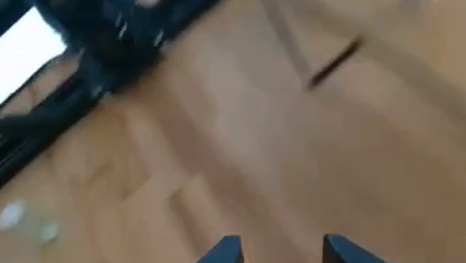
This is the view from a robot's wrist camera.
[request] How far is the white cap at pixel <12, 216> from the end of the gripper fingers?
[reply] 426 mm.
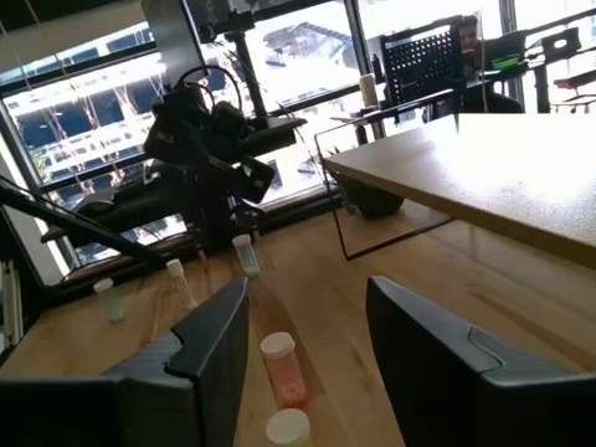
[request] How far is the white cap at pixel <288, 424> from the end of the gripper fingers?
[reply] 168 mm.
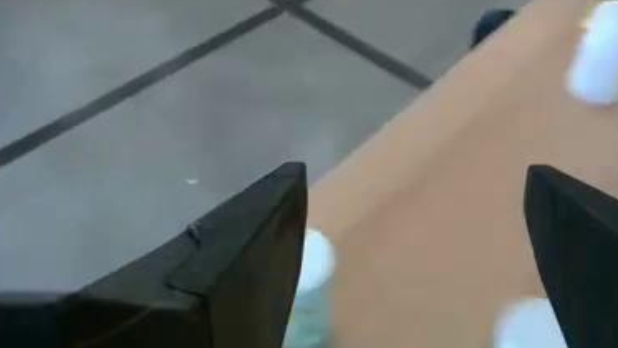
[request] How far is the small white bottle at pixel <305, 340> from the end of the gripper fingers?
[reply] 138 mm.
